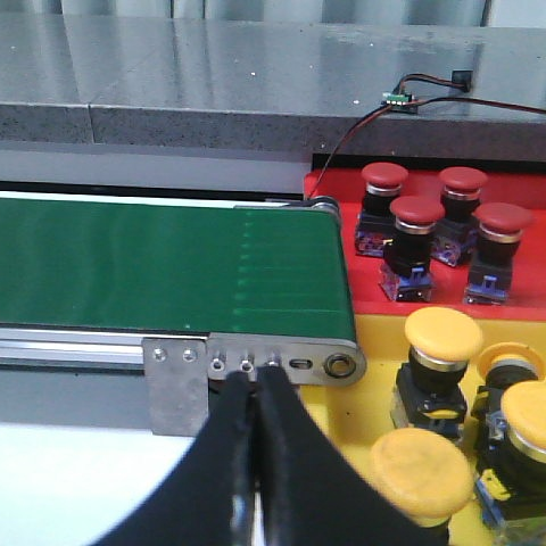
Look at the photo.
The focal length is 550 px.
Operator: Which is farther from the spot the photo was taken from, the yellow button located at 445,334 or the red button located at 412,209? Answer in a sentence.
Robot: Looking at the yellow button located at 445,334 and the red button located at 412,209, the one further back is the red button.
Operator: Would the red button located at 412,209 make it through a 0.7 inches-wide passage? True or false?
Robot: false
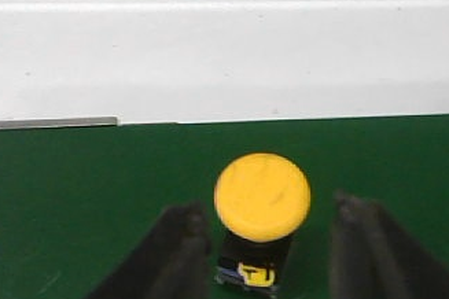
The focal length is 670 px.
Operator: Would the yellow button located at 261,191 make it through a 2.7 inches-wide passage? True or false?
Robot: true
